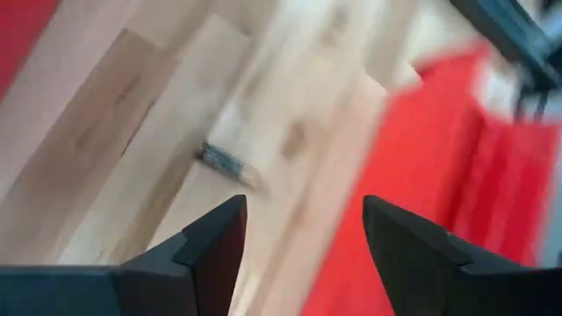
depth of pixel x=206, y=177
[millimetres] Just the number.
214

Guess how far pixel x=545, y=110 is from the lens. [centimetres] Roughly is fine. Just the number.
38

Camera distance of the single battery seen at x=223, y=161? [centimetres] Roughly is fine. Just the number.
22

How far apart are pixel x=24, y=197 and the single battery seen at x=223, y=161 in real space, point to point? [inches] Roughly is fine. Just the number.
5

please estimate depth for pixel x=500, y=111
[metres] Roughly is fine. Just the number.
0.36

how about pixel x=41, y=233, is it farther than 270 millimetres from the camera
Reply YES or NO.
NO

